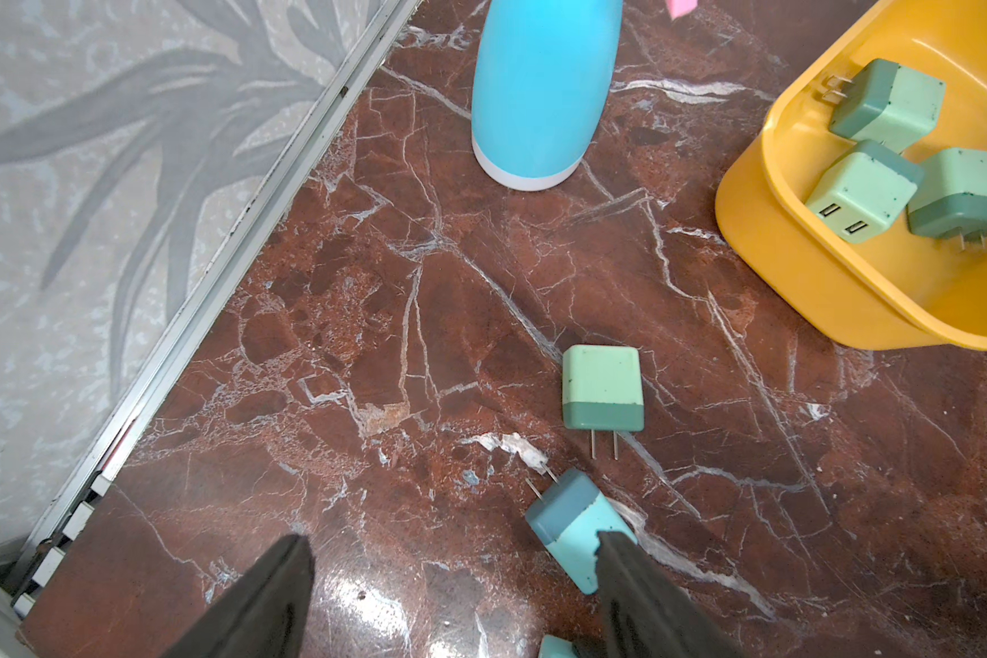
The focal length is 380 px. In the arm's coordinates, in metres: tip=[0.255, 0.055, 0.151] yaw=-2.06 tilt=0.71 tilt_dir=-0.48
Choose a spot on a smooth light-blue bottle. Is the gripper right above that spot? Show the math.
Smooth light-blue bottle: pixel (546, 62)
Going straight down, the gripper lands at: (453, 483)
Gap right in the image ≈ 0.046 m
Gap up in the image ≈ 0.194 m
Image right, in the arm's axes = (cos(yaw), sin(yaw)) = (cos(-2.06), sin(-2.06)) = (-0.470, -0.883)
Image up, in the arm's axes = (-sin(yaw), cos(yaw)) = (0.883, -0.470)
Move = gap right · image right + gap up · image up = 0.046 · (-0.470, -0.883) + 0.194 · (0.883, -0.470) = (0.150, -0.132) m
Target = tip + move = (0.255, 0.055) + (0.150, -0.132) = (0.405, -0.077) m
Distance to move = √(0.150² + (-0.132)²) = 0.200 m
Lined up (within 0.02 m)? 0.200 ≥ 0.02, so no
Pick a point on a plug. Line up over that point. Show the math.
Plug: pixel (866, 187)
Going straight down, the gripper lands at: (453, 483)
Gap right in the image ≈ 0.254 m
Gap up in the image ≈ 0.165 m
Image right, in the arm's axes = (cos(yaw), sin(yaw)) = (cos(-2.06), sin(-2.06)) = (-0.470, -0.883)
Image up, in the arm's axes = (-sin(yaw), cos(yaw)) = (0.883, -0.470)
Move = gap right · image right + gap up · image up = 0.254 · (-0.470, -0.883) + 0.165 · (0.883, -0.470) = (0.026, -0.302) m
Target = tip + move = (0.255, 0.055) + (0.026, -0.302) = (0.281, -0.247) m
Distance to move = √(0.026² + (-0.302)²) = 0.303 m
Lined up to begin with (within 0.02 m)? 0.303 ≥ 0.02, so no
